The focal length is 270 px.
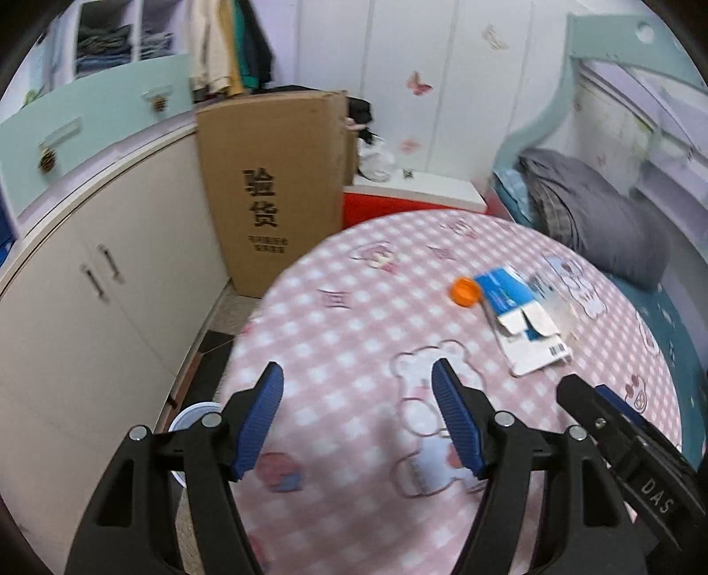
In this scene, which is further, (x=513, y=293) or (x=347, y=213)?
(x=347, y=213)

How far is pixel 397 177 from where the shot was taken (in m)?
1.25

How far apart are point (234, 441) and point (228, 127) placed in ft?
2.81

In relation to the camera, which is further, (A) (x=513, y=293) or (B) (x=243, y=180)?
(B) (x=243, y=180)

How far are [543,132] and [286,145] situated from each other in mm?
1336

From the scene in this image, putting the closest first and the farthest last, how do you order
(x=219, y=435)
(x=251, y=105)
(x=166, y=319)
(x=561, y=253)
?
(x=219, y=435) < (x=561, y=253) < (x=251, y=105) < (x=166, y=319)

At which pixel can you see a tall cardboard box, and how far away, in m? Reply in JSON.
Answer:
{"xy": [274, 190], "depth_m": 0.794}

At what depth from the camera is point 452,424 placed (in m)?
0.09

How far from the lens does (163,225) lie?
25.49 inches

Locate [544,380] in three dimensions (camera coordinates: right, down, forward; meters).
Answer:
(0.167, 0.076, 0.191)

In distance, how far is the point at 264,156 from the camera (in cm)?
70.8

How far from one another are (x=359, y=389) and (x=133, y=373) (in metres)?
0.77

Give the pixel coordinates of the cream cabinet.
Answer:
[110,283]

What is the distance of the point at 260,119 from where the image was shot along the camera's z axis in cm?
61.7

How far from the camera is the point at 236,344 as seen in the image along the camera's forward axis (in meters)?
0.20

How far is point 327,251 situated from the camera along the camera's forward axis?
0.29 meters

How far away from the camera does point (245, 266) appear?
1041 mm

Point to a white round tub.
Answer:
(194,414)

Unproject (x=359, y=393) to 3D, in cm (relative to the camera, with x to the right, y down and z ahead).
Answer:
(0.2, 6.9, 18.3)

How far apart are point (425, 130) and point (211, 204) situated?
1.08 meters
